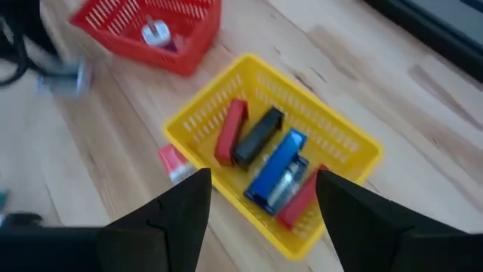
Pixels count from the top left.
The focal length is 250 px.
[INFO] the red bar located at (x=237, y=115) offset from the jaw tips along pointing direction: 5.3 inches
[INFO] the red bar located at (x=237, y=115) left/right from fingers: 0.6 inches left
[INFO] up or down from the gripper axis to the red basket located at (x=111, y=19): up
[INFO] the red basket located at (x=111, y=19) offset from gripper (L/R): 7.2 inches left
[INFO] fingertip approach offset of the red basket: 10.1 inches
